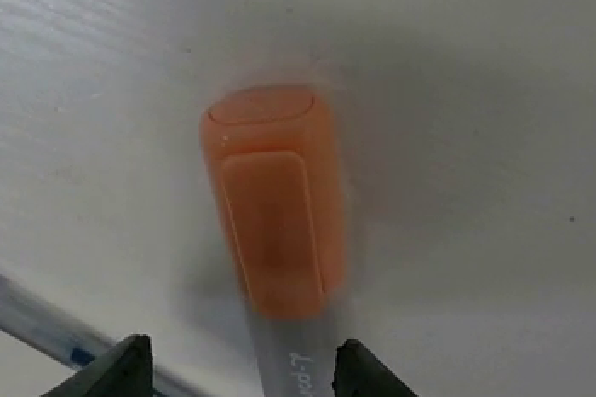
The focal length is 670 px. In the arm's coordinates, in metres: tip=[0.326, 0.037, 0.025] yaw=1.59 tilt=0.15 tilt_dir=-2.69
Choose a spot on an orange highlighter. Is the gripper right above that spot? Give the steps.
Orange highlighter: at (275, 212)
Spot straight below the gripper: (242, 338)
Offset right in the picture ≈ 0.008 m
Offset up in the picture ≈ 0.040 m
Picture right, in the arm's axes = (cos(yaw), sin(yaw)) = (cos(1.59), sin(1.59)) = (-0.019, 1.000)
Picture up, in the arm's axes = (-sin(yaw), cos(yaw)) = (-1.000, -0.019)
Move = offset right × picture right + offset up × picture up = 0.008 × (-0.019, 1.000) + 0.040 × (-1.000, -0.019) = (-0.040, 0.007) m
Target = tip + move = (0.326, 0.037) + (-0.040, 0.007) = (0.286, 0.044) m
Length of the move = √((-0.040)² + 0.007²) = 0.041 m
Lined up (within 0.02 m)? 0.041 ≥ 0.02, so no
